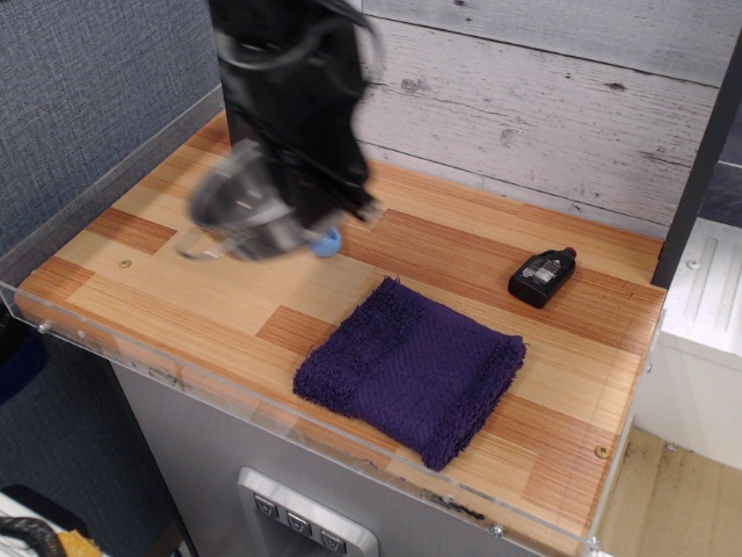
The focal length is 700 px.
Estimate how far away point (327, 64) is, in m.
0.288
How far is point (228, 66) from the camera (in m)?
0.269
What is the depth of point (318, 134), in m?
0.302
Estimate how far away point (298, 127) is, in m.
0.300
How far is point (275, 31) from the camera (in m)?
0.257
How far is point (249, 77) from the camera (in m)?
0.284
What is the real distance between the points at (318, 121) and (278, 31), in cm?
5.4
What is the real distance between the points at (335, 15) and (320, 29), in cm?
0.9
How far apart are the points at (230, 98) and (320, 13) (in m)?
0.087
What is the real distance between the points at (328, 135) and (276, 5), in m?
0.064
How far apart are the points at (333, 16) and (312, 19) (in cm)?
0.9
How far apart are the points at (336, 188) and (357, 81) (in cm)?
4.7
